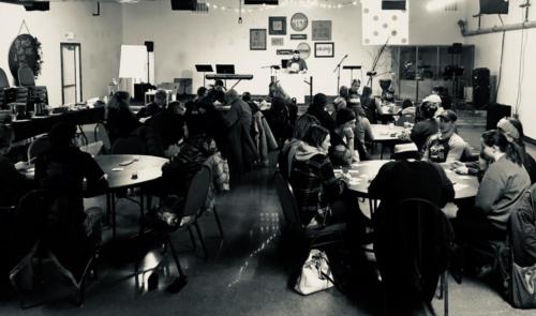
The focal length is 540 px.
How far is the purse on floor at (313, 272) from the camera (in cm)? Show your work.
Opposite edges: (313, 249), (313, 293)
Physical span across the line of sight ≈ 30.7 cm
Span in pixels = 293 - 249 = 44 px
Depth = focal length · physical span / span in pixels = 540 · 30.7 / 44 = 376.8 cm
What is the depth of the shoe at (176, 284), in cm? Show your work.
Opposite edges: (168, 293), (186, 276)
Physical span across the line of sight ≈ 17.0 cm
Span in pixels = √((186 - 168)² + (293 - 276)²) = 25 px
Depth = focal length · physical span / span in pixels = 540 · 17.0 / 25 = 367.2 cm
